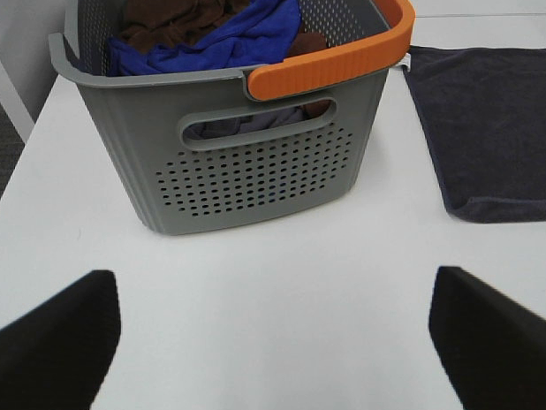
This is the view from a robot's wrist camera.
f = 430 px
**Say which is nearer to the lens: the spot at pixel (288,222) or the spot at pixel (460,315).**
The spot at pixel (460,315)

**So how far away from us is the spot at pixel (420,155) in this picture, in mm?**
497 mm

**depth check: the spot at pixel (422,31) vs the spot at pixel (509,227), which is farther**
The spot at pixel (422,31)

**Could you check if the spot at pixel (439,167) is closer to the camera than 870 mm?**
Yes

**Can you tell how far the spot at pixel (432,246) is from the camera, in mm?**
419 mm

